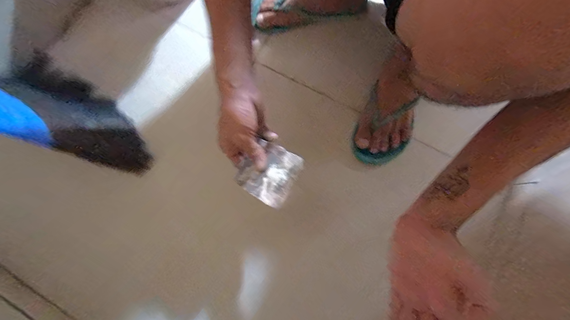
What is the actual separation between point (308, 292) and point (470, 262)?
0.949 ft

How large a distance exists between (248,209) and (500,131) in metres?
0.51

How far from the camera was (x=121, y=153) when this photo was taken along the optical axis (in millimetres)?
493

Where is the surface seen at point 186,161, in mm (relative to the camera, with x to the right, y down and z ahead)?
(-237, 4, 590)

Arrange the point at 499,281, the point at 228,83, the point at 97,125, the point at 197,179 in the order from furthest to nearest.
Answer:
the point at 197,179 > the point at 97,125 > the point at 499,281 > the point at 228,83

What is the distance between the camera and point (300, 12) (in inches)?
20.51

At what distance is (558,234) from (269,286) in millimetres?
479

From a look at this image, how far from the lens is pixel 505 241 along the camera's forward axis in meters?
0.39

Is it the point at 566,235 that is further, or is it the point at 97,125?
the point at 97,125

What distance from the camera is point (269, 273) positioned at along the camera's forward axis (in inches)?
21.10

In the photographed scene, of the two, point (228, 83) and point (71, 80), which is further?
point (71, 80)

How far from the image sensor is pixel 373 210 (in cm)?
51.6

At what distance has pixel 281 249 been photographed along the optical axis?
0.57 metres

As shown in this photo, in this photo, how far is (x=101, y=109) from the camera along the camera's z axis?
0.52m

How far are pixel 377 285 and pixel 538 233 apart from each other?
0.25 meters

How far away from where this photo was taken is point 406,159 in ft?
1.68

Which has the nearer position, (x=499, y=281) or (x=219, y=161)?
(x=499, y=281)

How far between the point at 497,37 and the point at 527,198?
300 millimetres

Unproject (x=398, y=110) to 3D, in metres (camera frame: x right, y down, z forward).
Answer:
(0.213, -0.092, 0.459)

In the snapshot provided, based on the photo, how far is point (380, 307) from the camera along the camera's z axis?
1.259 feet

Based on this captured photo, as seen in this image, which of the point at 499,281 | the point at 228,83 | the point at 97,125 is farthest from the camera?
the point at 97,125

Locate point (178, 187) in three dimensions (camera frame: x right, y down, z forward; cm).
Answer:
(-25.9, 6.8, 59.6)

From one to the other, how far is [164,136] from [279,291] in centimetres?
41.4
